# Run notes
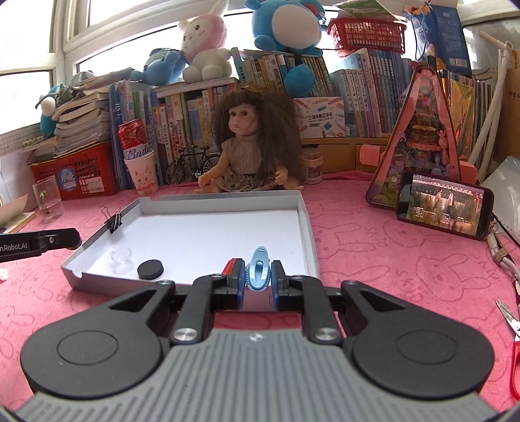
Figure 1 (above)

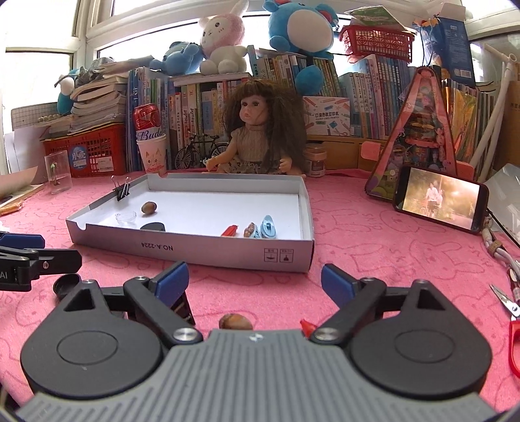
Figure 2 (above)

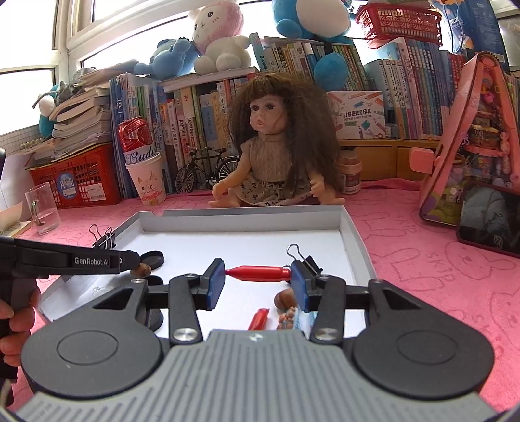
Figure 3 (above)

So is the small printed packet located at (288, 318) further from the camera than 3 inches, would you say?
Yep
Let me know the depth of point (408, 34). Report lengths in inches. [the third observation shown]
Roughly 14.2 inches
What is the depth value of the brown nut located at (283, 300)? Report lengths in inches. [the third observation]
Roughly 7.4 inches
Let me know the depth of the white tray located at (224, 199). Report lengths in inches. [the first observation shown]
Roughly 16.4 inches
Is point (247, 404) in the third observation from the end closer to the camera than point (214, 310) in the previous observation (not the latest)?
Yep
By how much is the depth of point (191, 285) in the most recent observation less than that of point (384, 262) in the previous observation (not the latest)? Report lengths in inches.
5.4 inches
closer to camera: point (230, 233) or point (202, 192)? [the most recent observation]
Point (230, 233)
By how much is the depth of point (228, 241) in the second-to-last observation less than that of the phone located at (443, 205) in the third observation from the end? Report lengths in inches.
3.0 inches
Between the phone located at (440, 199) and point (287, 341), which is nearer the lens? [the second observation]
Point (287, 341)
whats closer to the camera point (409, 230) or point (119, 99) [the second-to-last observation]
Point (409, 230)
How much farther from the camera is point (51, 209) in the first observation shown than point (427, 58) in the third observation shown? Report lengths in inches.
3.2 inches
